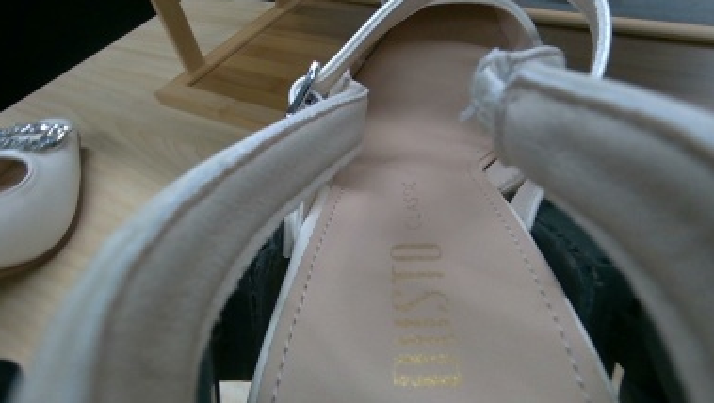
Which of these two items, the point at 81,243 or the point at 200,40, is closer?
the point at 81,243

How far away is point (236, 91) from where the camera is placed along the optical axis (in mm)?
342

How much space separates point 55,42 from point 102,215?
0.787m

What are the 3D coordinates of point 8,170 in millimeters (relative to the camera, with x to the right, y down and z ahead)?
(-222, -20, 261)

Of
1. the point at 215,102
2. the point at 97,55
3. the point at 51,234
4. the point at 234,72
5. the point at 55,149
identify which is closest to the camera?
the point at 51,234

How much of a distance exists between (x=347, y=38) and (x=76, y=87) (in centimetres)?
26.8

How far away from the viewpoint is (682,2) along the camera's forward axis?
4.692 ft

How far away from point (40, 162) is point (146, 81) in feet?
0.510

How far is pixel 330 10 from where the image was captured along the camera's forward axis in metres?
0.421

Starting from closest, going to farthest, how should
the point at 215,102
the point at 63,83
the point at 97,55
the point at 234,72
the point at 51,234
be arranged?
the point at 51,234 → the point at 215,102 → the point at 234,72 → the point at 63,83 → the point at 97,55

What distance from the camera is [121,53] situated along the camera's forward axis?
0.432 metres

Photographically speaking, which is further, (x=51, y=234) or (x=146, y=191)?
(x=146, y=191)

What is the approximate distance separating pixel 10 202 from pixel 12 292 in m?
0.055

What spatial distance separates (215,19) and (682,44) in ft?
1.444

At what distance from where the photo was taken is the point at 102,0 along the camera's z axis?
884mm

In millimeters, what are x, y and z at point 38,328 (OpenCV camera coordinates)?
(-173, 69, 223)

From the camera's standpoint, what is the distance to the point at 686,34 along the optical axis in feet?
0.993

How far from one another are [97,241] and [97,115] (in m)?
0.154

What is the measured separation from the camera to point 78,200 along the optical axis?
0.942 ft

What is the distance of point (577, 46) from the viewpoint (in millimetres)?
319

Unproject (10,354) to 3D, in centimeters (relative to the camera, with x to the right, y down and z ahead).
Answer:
(-18.1, 8.0, 21.5)

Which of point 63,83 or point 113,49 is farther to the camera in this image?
point 113,49

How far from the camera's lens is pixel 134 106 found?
0.359m
